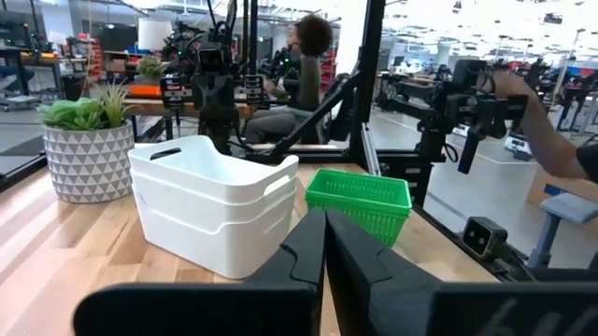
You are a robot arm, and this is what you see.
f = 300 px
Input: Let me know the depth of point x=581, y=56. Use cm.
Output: Close to 389.9 cm.
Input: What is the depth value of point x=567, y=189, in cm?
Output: Around 260.6 cm.
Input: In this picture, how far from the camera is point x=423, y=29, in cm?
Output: 440.2 cm, roughly.
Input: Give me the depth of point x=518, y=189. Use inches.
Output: Close to 127.8 in.
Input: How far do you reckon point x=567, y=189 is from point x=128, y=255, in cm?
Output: Looks like 337.4 cm.
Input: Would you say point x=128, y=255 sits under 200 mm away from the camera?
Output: Nope
